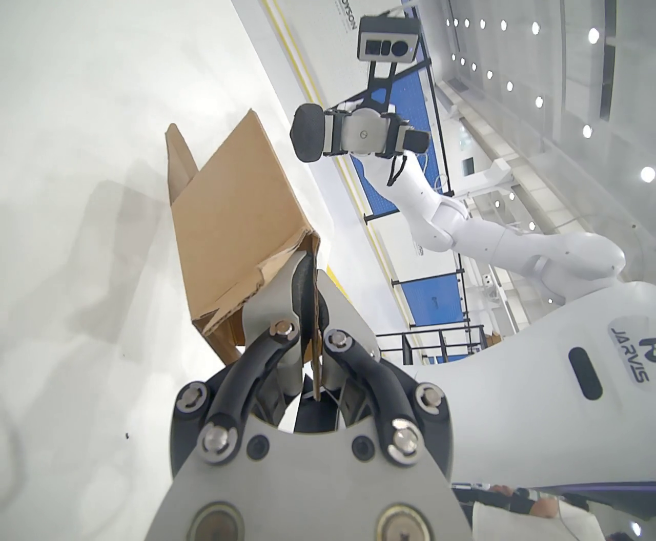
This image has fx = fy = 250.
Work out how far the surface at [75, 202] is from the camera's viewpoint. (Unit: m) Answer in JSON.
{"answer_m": 0.184}
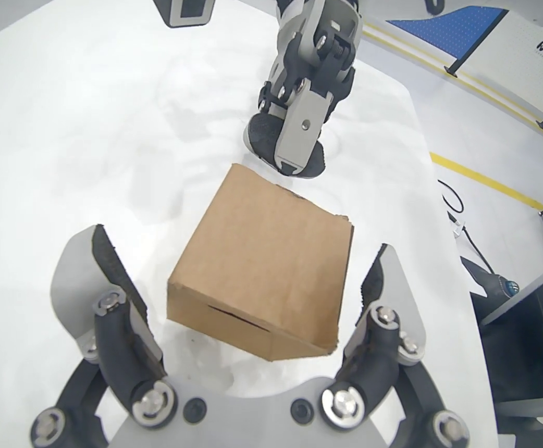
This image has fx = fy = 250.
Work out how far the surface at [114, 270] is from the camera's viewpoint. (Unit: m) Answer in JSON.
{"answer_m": 0.082}
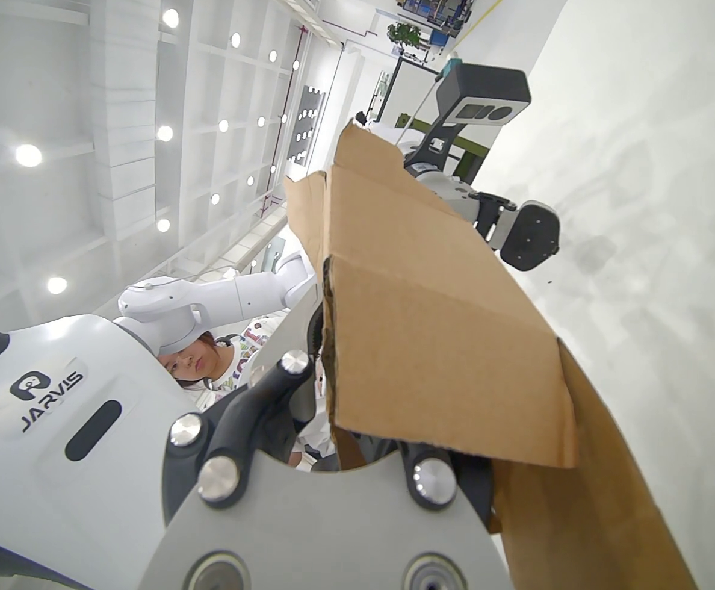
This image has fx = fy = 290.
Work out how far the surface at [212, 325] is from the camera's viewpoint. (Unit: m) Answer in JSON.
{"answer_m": 0.528}
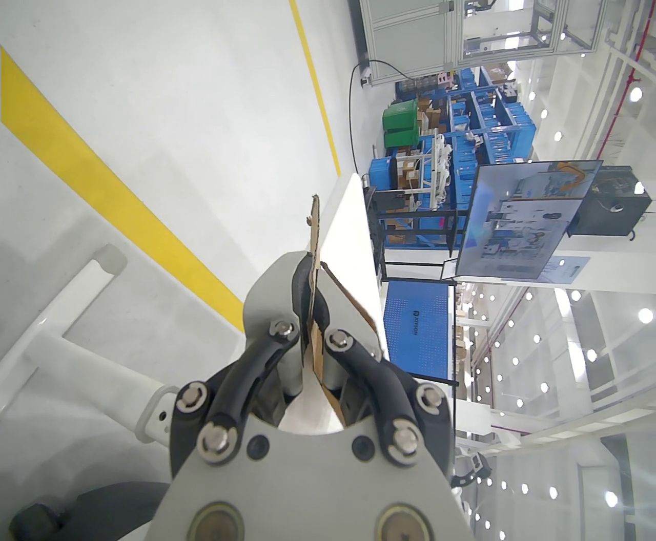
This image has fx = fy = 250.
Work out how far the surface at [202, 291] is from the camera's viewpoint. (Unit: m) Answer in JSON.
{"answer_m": 0.828}
